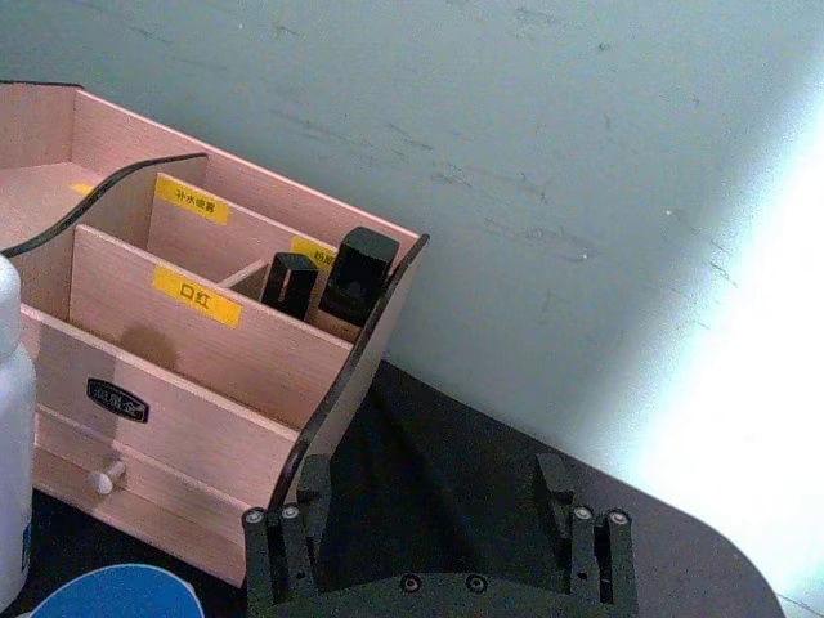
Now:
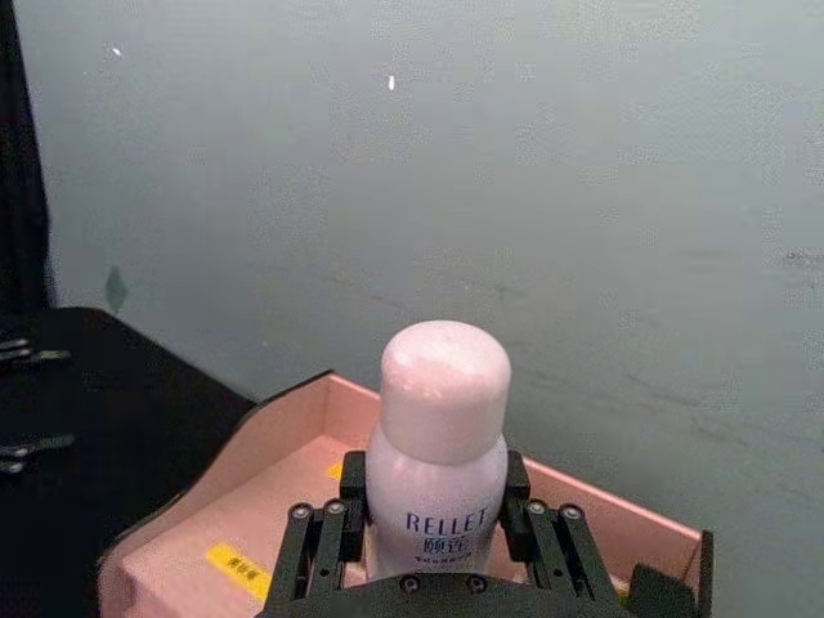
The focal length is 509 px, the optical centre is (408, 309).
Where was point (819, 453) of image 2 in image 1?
[517, 190]
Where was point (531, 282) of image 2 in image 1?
[307, 22]
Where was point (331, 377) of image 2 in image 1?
[78, 91]
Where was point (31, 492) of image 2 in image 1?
out of view
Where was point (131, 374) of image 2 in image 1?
out of view
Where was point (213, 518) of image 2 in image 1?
out of view
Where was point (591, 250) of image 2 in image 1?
out of view
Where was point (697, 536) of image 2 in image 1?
[417, 236]
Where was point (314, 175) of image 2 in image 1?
out of view
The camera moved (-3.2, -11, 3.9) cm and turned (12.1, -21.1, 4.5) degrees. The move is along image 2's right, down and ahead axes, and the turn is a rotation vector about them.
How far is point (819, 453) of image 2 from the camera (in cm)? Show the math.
Same point in image 1: (517, 190)
Lens distortion: small
With the camera's turn undone = (517, 190) rotated by (-12.1, 21.1, -4.5) degrees = (726, 273)
Disparity in y = 273 - 453 = -180 px
Pixels from centre = 273 - 309 = -36 px
Depth = (focal length * move down - pixels from centre * move ahead) / disparity = (509 * (-11) - (-36) * 3.9) / (-180) = (-5599 - (-140.4)) / (-180) = -5458.6 / (-180) = 30.3 cm
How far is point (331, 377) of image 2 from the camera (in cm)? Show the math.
Same point in image 1: (78, 91)
Lens distortion: small
With the camera's turn undone = (78, 91) rotated by (-12.1, 21.1, -4.5) degrees = (303, 246)
Disparity in y = 246 - 377 = -131 px
Pixels from centre = 246 - 309 = -63 px
Depth = (focal length * move down - pixels from centre * move ahead) / disparity = (509 * (-11) - (-63) * 3.9) / (-131) = (-5599 - (-245.7)) / (-131) = -5353.3 / (-131) = 40.9 cm
